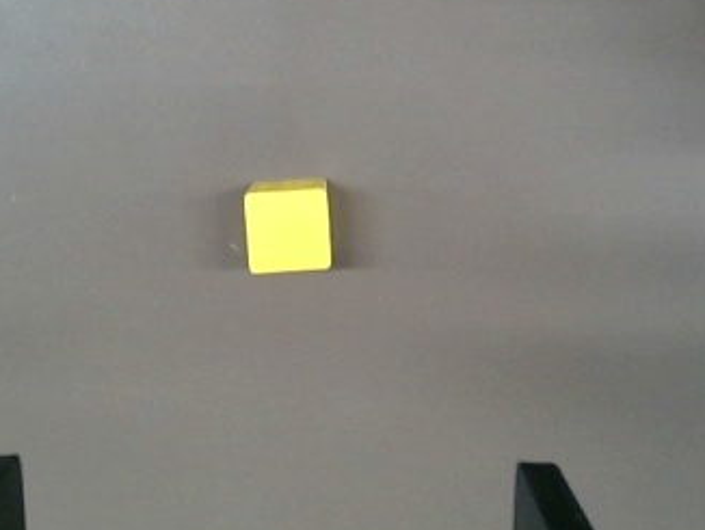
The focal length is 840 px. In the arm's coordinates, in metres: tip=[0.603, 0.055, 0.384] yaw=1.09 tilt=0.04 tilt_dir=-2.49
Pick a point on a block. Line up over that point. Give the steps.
Block: pixel (286, 226)
Where the gripper would land: (331, 223)
Error right in the picture ≈ -0.026 m
Error up in the picture ≈ -0.001 m
Picture right, in the arm's axes = (cos(yaw), sin(yaw)) = (cos(1.09), sin(1.09)) = (0.462, 0.887)
Picture up, in the arm's axes = (-sin(yaw), cos(yaw)) = (-0.887, 0.462)
Move = error right × picture right + error up × picture up = -0.026 × (0.462, 0.887) + (-0.001) × (-0.887, 0.462) = (-0.011, -0.024) m
Target = tip + move = (0.603, 0.055) + (-0.011, -0.024) = (0.592, 0.031) m
Length of the move = √((-0.011)² + (-0.024)²) = 0.026 m
Already lined up (within 0.02 m)? 0.026 ≥ 0.02, so no
